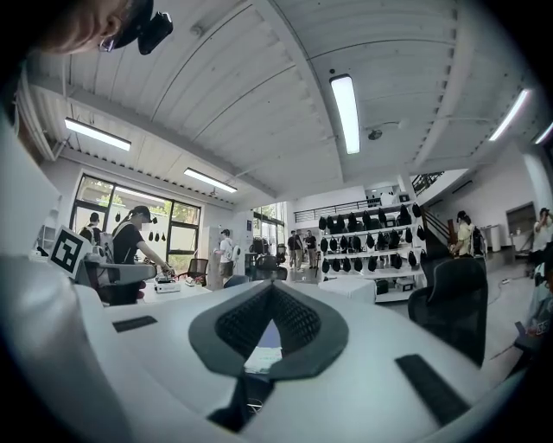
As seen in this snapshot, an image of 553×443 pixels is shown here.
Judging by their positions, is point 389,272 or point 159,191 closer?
point 389,272

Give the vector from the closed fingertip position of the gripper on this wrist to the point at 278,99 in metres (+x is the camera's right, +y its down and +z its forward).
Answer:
(0.041, -1.474, 1.149)

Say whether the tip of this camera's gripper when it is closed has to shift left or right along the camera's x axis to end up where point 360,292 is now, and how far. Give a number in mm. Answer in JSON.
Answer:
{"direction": "right", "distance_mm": 1124}

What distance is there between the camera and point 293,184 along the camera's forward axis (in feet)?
11.326

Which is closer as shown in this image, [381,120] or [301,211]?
[381,120]

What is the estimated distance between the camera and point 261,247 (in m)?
5.204

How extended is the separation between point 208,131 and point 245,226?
390.6 centimetres

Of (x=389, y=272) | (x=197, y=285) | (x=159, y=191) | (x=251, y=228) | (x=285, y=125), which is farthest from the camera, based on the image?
(x=251, y=228)

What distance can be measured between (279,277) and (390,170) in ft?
11.176

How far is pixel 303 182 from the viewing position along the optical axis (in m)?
3.353

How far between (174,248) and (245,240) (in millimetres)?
2531

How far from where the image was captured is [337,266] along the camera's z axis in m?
2.268

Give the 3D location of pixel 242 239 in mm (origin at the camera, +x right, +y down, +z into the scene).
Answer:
(-1297, 819, 4936)

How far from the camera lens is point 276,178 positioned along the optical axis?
10.296 feet

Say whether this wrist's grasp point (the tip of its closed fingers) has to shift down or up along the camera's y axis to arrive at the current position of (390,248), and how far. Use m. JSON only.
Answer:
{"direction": "down", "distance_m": 0.513}

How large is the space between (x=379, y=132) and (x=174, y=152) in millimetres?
3295

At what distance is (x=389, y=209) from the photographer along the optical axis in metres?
2.044

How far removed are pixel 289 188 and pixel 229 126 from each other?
236.9cm

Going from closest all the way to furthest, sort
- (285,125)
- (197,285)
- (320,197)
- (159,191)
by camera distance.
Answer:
1. (197,285)
2. (285,125)
3. (159,191)
4. (320,197)

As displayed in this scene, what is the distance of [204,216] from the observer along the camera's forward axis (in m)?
3.803

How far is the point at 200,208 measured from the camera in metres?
4.002

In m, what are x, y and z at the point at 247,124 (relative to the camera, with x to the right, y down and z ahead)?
(-0.400, -1.330, 1.597)

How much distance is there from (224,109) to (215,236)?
310.7 cm

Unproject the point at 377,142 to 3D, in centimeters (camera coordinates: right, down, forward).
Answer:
(180.9, -135.3, 179.1)

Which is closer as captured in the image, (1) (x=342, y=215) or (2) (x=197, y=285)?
(2) (x=197, y=285)

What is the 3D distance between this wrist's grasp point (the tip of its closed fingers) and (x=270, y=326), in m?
0.767

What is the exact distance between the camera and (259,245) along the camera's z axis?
17.012ft
